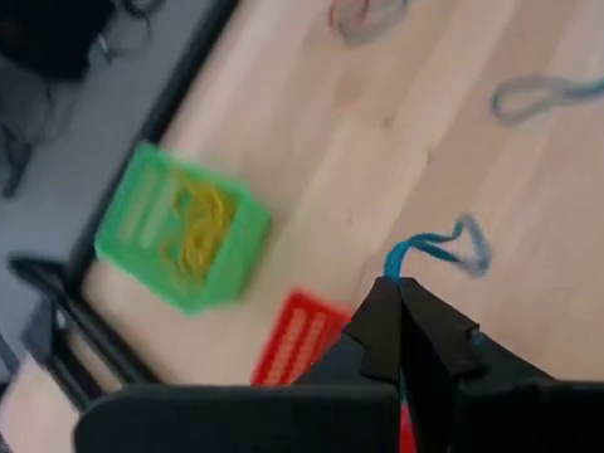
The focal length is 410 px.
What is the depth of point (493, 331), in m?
0.289
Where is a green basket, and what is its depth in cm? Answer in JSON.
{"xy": [181, 227], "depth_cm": 42.2}
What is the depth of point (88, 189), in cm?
181.8
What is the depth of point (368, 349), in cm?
6.6
